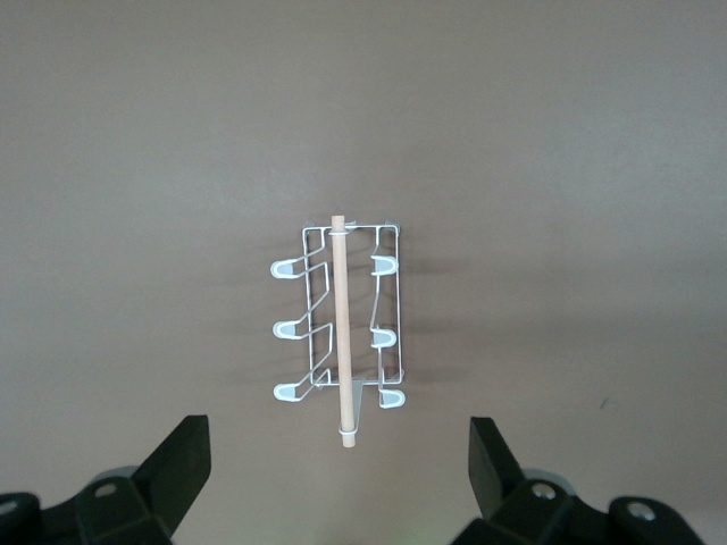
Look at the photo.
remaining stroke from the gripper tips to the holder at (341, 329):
29.3 centimeters
